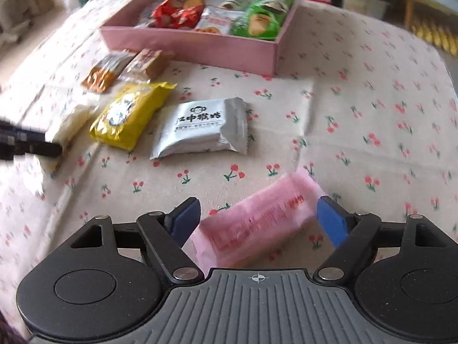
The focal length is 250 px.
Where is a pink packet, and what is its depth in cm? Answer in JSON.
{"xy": [259, 221], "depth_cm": 13.5}
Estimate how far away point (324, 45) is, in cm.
29.8
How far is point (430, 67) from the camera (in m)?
0.283
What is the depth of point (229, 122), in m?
0.211
